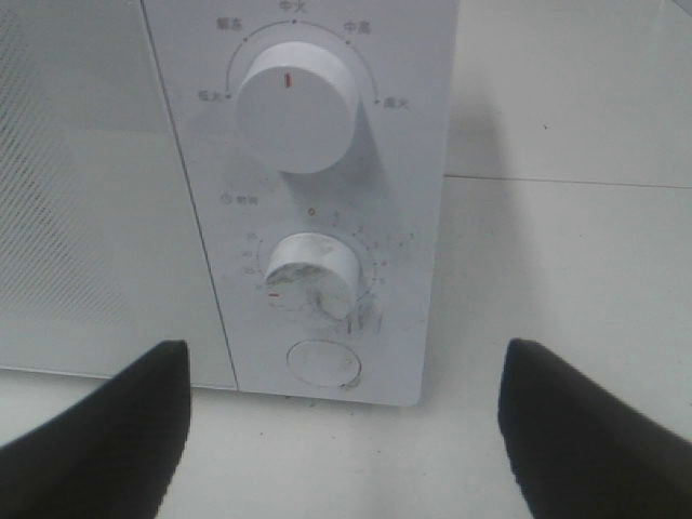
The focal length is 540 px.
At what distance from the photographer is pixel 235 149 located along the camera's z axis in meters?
0.189

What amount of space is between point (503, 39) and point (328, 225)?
0.645 metres

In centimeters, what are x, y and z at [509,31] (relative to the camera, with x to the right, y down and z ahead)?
(23.2, -29.3, 77.1)

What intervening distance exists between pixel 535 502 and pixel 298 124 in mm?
114

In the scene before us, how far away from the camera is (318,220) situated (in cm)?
20.3

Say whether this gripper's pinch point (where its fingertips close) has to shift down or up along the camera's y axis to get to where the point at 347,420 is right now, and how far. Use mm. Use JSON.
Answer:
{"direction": "down", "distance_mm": 65}

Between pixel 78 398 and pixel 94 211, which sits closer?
pixel 94 211

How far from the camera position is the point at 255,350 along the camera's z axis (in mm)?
259

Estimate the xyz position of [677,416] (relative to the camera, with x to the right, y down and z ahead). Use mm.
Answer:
(175, 94, 288)

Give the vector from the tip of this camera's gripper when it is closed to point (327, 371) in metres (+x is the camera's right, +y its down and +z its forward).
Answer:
(-0.009, 0.033, 0.141)

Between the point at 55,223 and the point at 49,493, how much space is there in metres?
0.184

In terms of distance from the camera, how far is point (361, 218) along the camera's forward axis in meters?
0.200

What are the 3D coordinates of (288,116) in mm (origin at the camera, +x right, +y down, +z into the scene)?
(-17, -36, 160)

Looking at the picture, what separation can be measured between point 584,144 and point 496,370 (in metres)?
0.297

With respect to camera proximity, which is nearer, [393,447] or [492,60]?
[393,447]

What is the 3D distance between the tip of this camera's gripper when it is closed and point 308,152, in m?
0.075

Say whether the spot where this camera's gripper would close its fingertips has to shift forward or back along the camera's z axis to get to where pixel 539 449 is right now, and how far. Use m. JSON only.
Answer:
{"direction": "back", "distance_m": 0.019}

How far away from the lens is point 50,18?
0.170 meters

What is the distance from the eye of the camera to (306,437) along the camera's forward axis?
0.917 feet

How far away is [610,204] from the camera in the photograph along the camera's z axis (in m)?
0.441

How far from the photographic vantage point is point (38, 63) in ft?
0.591

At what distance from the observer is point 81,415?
0.084m

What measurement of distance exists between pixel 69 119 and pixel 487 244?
0.294 metres

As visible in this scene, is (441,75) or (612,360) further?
(612,360)

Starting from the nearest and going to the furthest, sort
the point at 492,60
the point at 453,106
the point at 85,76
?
the point at 85,76 < the point at 453,106 < the point at 492,60

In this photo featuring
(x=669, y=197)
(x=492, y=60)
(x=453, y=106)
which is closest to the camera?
(x=669, y=197)
